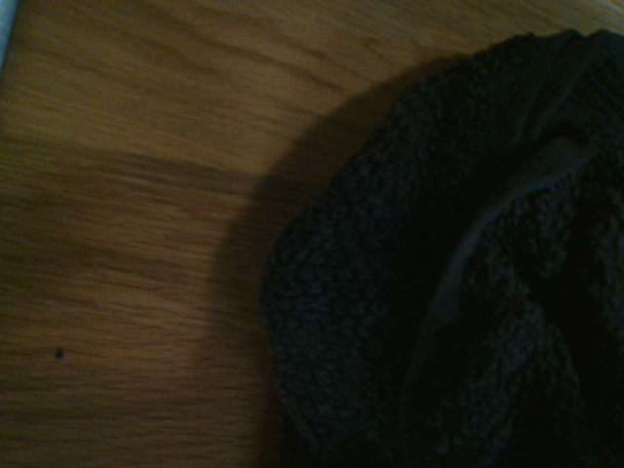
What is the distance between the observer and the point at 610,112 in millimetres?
160

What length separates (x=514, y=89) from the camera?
0.524 feet

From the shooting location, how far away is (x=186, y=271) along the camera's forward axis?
178 millimetres

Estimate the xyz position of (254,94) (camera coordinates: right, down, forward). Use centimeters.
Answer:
(-1.8, -4.2, 18.7)

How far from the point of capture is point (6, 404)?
6.70 inches

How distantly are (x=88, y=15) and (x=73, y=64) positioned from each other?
17 mm

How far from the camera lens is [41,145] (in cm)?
18.0

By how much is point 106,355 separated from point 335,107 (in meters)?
0.102

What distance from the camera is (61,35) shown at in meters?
0.184

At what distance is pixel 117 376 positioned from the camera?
173 mm

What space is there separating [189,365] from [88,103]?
0.280ft

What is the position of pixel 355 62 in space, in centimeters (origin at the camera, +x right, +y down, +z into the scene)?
(1.3, -5.3, 19.0)

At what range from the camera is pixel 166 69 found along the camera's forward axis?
7.30 inches

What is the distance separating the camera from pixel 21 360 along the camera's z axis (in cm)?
17.2

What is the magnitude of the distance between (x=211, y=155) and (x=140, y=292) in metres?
0.046

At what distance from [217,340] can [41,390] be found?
51 mm

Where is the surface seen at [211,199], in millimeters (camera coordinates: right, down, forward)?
(-31, -9, 182)

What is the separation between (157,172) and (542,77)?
113 millimetres
